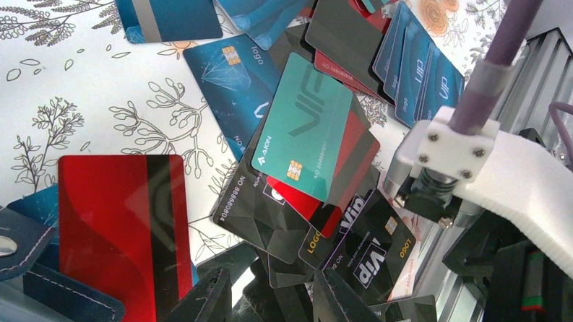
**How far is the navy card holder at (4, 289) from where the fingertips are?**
9.7 cm

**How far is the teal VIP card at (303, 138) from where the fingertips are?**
11.6 cm

